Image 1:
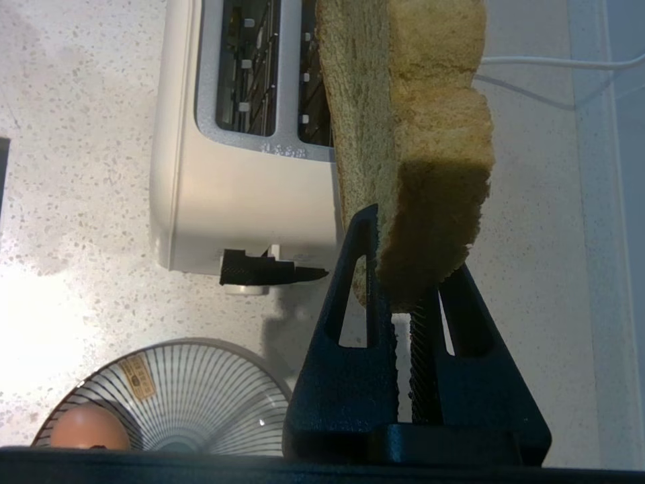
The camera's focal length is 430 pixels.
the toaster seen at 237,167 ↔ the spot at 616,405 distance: 482 millimeters
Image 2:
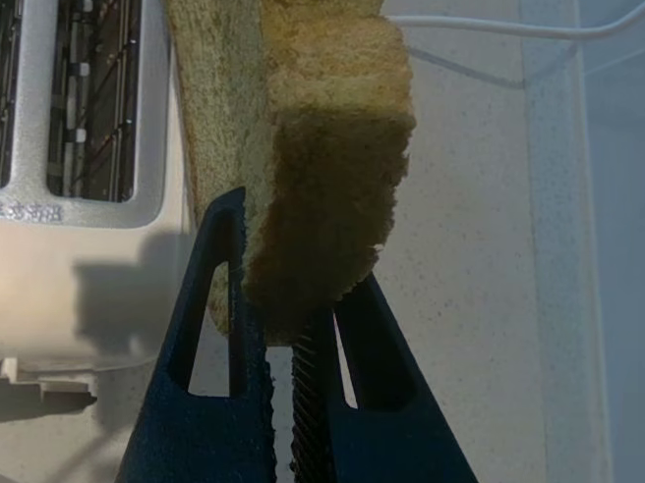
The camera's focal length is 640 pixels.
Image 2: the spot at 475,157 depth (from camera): 529 millimeters
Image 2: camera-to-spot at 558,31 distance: 532 millimeters
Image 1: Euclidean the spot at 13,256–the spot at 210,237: 187 millimeters
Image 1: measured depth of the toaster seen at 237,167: 199 millimeters
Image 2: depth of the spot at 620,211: 510 millimeters
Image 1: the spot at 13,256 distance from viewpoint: 306 millimeters
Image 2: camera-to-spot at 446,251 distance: 497 millimeters
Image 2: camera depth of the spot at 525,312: 523 millimeters
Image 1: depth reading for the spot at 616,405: 443 millimeters
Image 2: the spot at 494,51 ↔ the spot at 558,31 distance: 49 millimeters
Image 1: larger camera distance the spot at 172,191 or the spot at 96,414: the spot at 96,414
